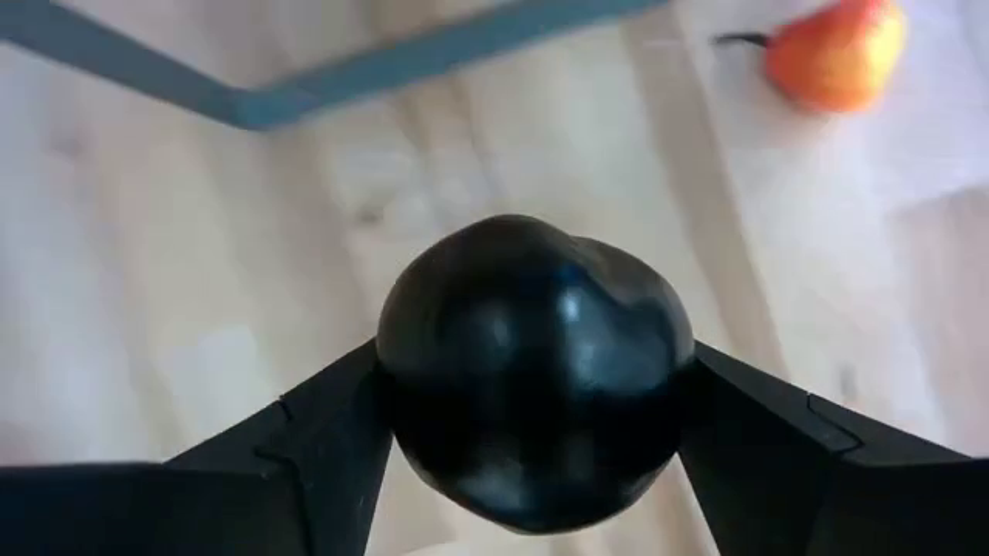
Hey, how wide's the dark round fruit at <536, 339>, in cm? 5.6 cm
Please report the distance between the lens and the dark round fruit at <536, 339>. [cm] 7.6 cm
